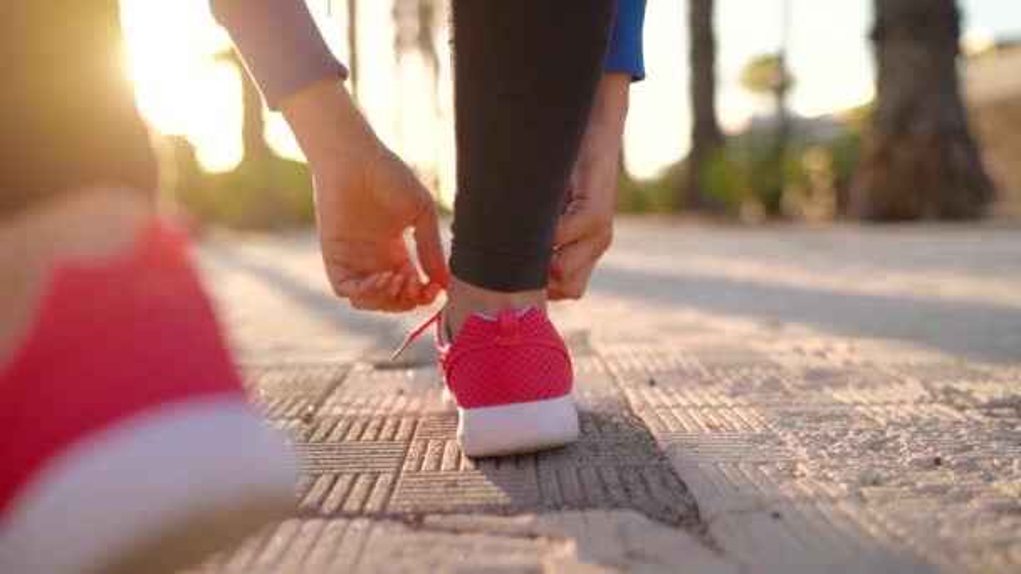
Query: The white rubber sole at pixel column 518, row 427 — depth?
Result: Approx. 956 mm.
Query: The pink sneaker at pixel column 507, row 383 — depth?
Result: Approx. 971 mm.
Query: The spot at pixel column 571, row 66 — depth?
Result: Approx. 921 mm.
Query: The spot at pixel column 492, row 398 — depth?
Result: Approx. 972 mm.
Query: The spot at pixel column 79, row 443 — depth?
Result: Approx. 688 mm.
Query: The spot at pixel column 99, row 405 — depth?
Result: Approx. 694 mm.
